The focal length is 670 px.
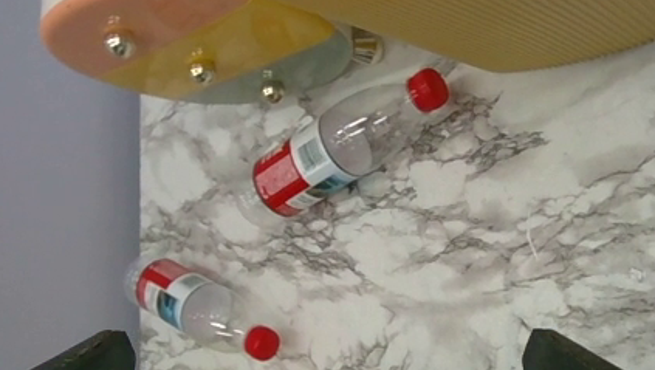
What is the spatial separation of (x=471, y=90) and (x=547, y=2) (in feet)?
0.575

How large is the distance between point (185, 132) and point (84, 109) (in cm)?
16.0

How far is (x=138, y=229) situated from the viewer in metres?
0.911

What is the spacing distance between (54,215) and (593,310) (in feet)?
2.101

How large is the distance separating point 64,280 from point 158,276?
175mm

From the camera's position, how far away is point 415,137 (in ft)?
1.900

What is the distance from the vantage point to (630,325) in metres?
0.435

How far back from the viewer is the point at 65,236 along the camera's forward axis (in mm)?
835

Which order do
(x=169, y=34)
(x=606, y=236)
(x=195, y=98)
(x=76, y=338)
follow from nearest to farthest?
(x=606, y=236), (x=169, y=34), (x=195, y=98), (x=76, y=338)

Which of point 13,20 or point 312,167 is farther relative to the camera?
point 13,20

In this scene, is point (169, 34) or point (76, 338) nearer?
point (169, 34)

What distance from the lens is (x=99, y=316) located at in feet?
2.778

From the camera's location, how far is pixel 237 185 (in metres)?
0.737

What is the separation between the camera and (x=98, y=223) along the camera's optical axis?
869mm

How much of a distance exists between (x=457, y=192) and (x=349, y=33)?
6.10 inches

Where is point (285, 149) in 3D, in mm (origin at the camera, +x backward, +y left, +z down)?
(-600, 36, -30)

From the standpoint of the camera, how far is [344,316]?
610 millimetres

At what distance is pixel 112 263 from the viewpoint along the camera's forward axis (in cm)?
87.3

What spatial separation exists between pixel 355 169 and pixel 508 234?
14.5 cm

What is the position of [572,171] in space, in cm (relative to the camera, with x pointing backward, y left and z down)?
(-47.9, -17.6, -1.0)

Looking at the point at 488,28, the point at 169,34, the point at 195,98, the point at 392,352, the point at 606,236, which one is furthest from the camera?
the point at 195,98

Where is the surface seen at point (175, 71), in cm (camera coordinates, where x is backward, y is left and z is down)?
(-59.1, 12.9, -9.5)

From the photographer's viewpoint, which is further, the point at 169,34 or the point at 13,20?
the point at 13,20
